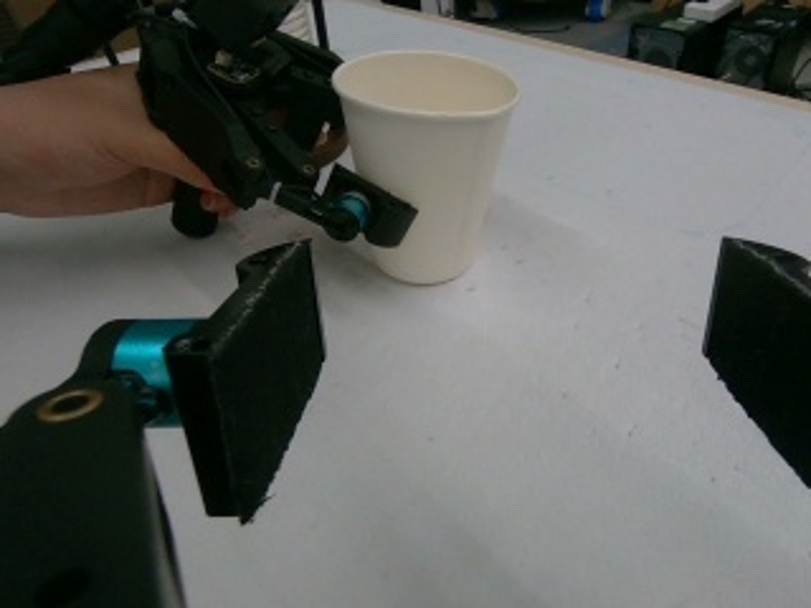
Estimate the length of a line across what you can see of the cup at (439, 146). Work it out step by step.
Physical size ≈ 10.4 cm
Endpoints: (418, 52), (467, 267)
Size in the image = √((467 - 418)² + (267 - 52)²) = 221 px
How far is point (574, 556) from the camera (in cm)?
17.3
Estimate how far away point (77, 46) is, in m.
0.247
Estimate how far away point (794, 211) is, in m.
0.310
